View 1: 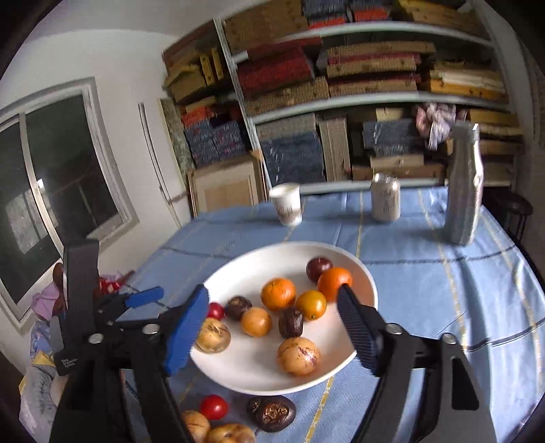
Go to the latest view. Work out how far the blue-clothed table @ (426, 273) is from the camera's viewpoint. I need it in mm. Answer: 253 millimeters
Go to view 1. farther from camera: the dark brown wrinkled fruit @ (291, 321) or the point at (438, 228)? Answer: the point at (438, 228)
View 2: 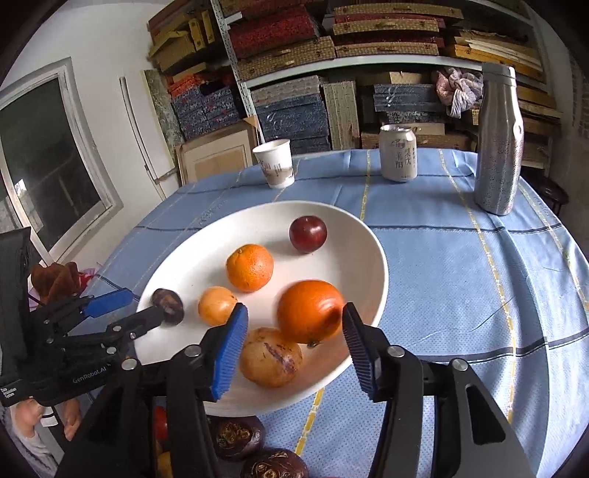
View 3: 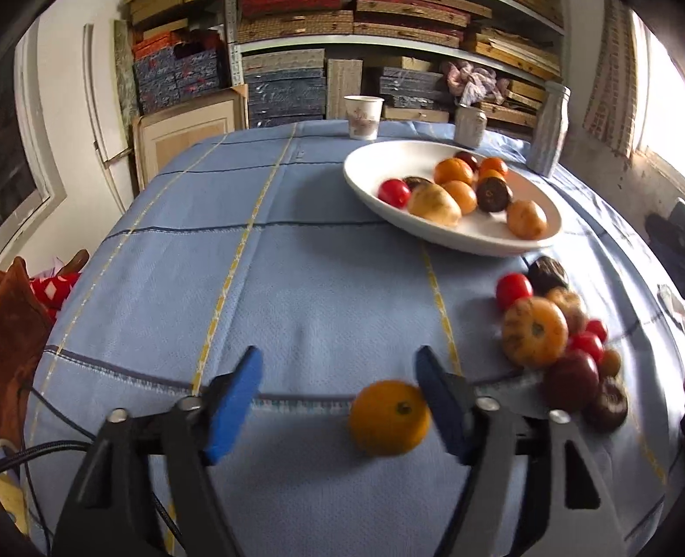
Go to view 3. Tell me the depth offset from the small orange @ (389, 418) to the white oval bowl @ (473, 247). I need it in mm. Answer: 89 millimeters
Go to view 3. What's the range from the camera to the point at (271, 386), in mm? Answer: 139 millimeters
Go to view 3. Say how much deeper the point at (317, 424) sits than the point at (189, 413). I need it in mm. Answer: 59 millimeters
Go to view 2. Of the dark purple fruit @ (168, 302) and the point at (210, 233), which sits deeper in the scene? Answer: the point at (210, 233)
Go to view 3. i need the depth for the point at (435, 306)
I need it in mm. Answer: 180 millimeters
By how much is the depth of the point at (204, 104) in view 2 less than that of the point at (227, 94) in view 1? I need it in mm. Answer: 291 millimeters
